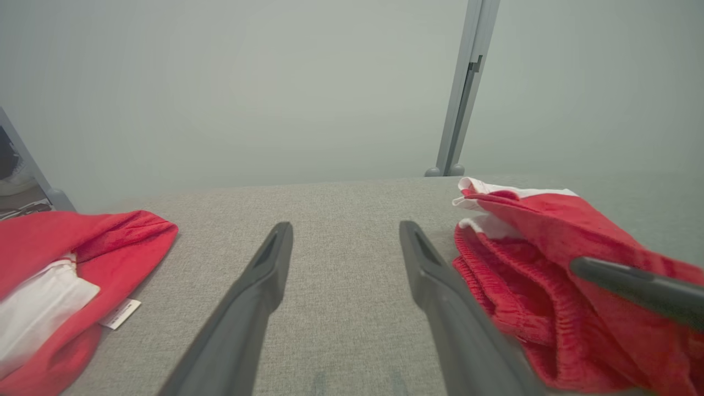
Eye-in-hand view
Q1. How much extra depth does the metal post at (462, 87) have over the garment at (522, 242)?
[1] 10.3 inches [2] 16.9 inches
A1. 2

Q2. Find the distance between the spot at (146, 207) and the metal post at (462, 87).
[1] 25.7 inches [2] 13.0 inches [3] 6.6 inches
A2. 1

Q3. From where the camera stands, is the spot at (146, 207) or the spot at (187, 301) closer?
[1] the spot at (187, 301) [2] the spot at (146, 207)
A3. 1

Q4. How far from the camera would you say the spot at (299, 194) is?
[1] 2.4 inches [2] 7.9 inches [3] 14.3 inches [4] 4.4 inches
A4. 3

